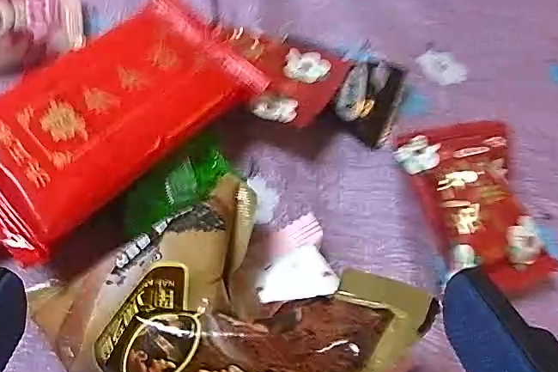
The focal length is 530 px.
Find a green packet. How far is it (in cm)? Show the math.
Pixel: (184, 180)
Edges: (125, 226), (219, 152)
Span in pixels = √((219 − 125)² + (226 − 152)²) = 120 px
True span ≈ 4.3 cm
Distance from the camera = focal length × true span / span in pixels = 530 × 4.3 / 120 = 19.0 cm
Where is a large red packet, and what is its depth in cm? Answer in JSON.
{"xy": [45, 153], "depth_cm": 16.1}
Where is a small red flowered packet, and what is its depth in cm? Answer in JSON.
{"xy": [460, 165], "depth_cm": 19.3}
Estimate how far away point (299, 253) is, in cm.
16.7
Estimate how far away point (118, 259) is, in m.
0.139
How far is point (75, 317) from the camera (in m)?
0.135
